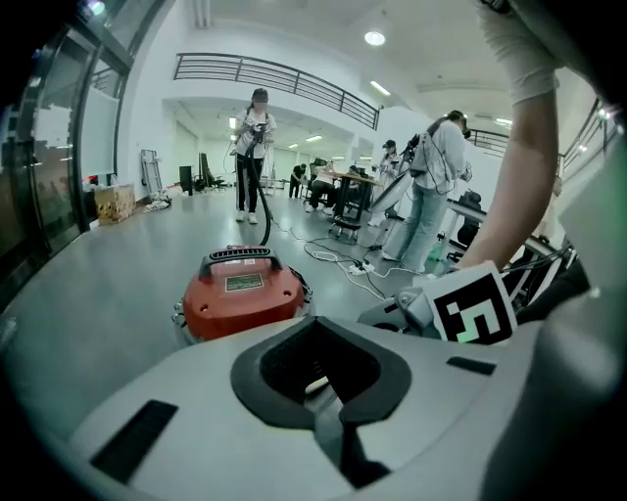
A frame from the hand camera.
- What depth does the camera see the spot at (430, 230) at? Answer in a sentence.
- The distance from the camera to the spot at (430, 230) is 1.20 m.
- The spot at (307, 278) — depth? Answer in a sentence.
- The spot at (307, 278) has a depth from the camera of 0.98 m.
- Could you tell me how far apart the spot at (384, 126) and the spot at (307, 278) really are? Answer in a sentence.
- Measured in 3D, the distance from the spot at (384, 126) to the spot at (307, 278) is 6.33 m.
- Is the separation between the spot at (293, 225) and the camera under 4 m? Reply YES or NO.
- YES
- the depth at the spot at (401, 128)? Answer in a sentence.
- The estimated depth of the spot at (401, 128) from the camera is 3.80 m.
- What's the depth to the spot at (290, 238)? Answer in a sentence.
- Relative to the camera, the spot at (290, 238) sits at a depth of 1.57 m.
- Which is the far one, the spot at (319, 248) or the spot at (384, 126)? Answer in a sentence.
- Out of the spot at (319, 248) and the spot at (384, 126), the one further from the camera is the spot at (384, 126).
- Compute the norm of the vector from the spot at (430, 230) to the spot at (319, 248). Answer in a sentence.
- Measured point to point, the spot at (430, 230) and the spot at (319, 248) are 1.11 m apart.
